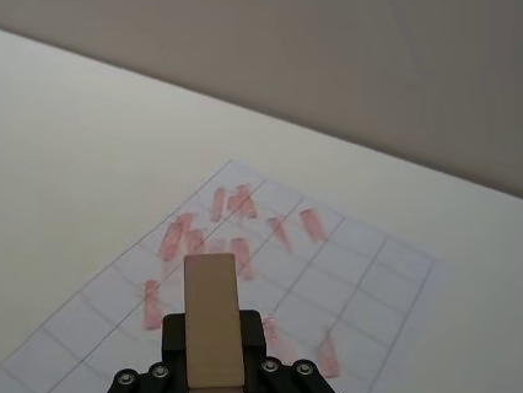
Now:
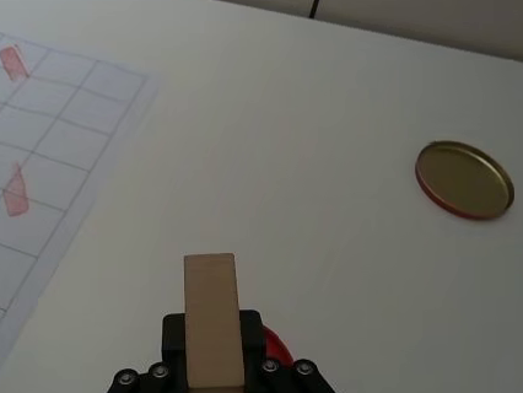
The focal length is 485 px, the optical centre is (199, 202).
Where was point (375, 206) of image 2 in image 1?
out of view
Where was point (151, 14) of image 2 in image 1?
[432, 195]
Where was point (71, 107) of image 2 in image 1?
[369, 278]
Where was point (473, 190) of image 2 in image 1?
out of view
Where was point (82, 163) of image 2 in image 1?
[383, 338]
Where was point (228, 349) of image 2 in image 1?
moved
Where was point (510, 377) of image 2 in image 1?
out of view
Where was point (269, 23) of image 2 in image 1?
out of view
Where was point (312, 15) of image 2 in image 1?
out of view
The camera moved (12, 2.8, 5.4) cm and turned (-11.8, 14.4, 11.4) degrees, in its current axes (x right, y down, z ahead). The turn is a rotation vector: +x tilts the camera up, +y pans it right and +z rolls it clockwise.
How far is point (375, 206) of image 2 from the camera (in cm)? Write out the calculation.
Same point in image 1: out of view, so can't triangulate
Depth by eye ≈ 30.9 cm
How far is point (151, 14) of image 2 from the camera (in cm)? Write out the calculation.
Same point in image 1: (432, 195)
Lens distortion: small
Corrected for the turn = (432, 195) rotated by (11.8, -14.4, -11.4) degrees = (286, 66)
Disparity in x = 286 − 151 = 135 px
Pixels from centre = 286 − 199 = 87 px
Depth = (focal length × move right − pixels from centre × move ahead) ÷ disparity = (485 × 12 − 87 × 5.4) ÷ 135 = (5820 − 469.8) ÷ 135 = 5350.2 ÷ 135 = 39.6 cm
